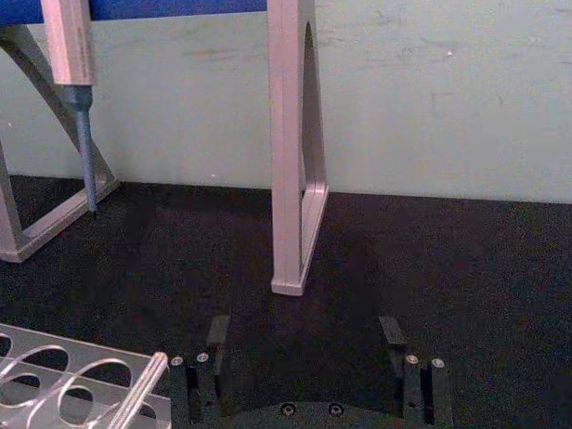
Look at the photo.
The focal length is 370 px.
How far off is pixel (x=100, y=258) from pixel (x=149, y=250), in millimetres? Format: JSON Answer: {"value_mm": 47}
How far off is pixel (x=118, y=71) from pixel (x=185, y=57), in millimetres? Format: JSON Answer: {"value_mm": 89}
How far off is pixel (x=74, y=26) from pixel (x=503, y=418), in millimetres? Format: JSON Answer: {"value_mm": 365}
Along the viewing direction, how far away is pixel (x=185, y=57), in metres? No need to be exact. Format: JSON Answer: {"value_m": 0.40}
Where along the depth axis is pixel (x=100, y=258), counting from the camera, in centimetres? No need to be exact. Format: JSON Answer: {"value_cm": 36}
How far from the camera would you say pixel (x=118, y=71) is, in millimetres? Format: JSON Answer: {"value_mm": 424}
